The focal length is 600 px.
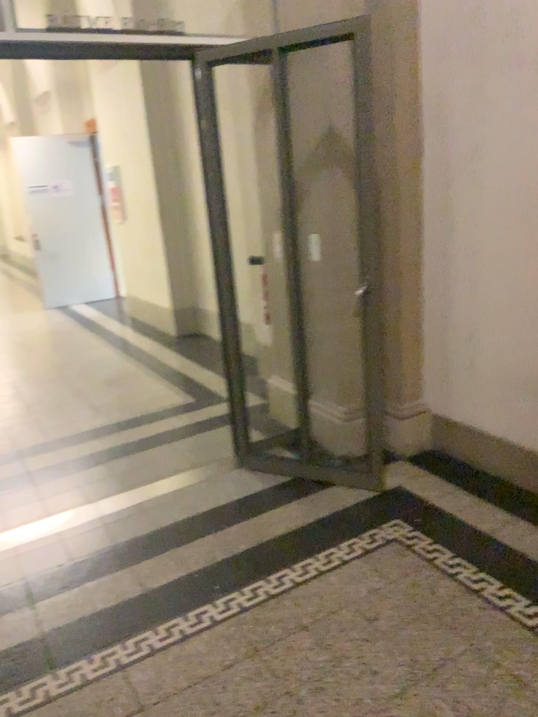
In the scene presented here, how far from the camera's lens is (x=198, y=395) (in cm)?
453

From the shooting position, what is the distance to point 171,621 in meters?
2.19

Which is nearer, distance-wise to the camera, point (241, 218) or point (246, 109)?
point (246, 109)

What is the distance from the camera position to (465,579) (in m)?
2.29

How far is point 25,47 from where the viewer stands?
8.36 ft

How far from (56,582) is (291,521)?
103 cm

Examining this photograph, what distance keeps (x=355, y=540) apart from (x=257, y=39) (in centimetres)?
223

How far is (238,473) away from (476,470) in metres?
1.24

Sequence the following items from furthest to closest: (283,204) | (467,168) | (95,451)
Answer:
(95,451)
(283,204)
(467,168)

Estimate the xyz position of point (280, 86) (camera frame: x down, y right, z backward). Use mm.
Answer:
(-1241, 59, -2838)

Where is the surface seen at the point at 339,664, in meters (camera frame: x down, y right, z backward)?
(1.01, 0.23, -1.95)

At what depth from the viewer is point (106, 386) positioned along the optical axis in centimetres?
486

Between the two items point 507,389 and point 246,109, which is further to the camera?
point 246,109

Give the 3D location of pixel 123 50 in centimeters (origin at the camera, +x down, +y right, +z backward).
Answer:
(-135, -65, -271)

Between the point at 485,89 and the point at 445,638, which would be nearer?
the point at 445,638

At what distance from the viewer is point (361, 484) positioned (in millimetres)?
3049

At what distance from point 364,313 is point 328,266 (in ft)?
1.27

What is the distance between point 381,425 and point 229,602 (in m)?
1.40

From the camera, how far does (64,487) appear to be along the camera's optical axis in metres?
3.28

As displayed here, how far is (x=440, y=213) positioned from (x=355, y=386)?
0.99 metres

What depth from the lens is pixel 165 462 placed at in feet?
11.5

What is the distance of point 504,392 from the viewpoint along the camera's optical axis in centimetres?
288

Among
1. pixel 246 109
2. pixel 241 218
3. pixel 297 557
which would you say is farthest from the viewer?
pixel 241 218
